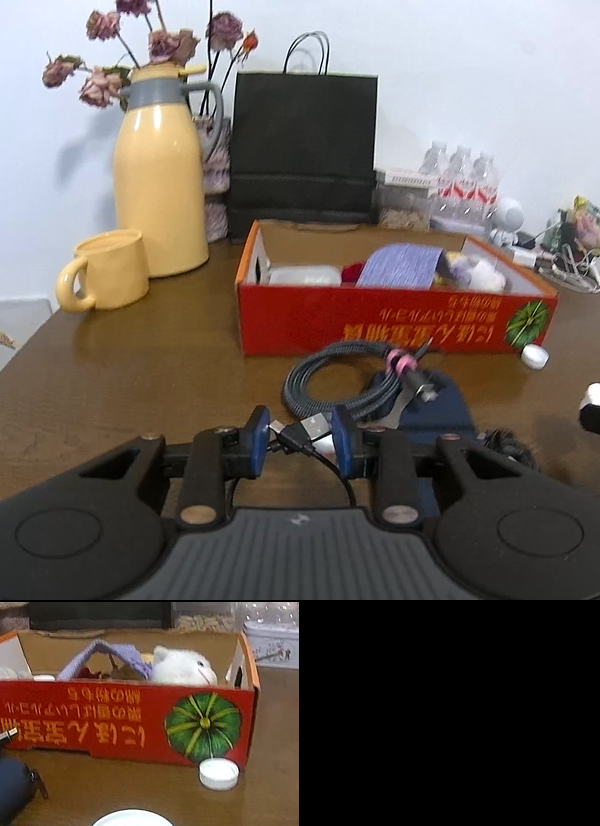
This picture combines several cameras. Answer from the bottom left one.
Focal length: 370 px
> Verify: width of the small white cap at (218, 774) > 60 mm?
no
